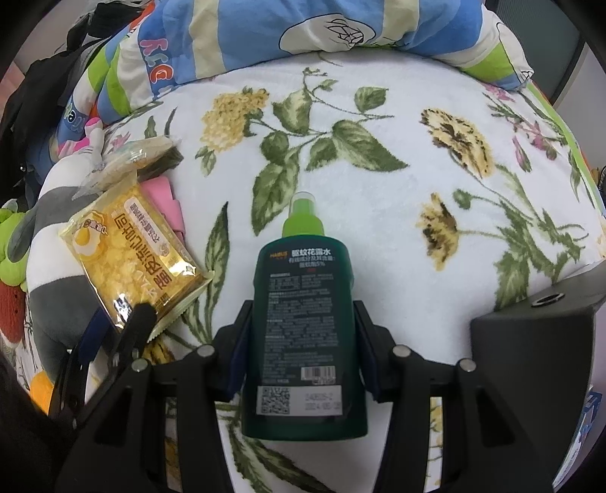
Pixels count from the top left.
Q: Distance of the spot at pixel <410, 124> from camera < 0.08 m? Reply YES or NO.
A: NO
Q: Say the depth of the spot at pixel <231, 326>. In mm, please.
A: 94 mm
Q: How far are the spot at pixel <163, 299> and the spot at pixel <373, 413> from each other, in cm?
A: 17.1 cm
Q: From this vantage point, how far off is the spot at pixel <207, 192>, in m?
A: 0.197 m
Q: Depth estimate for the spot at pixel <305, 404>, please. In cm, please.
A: 7.2 cm
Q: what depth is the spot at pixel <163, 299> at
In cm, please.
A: 14.8 cm
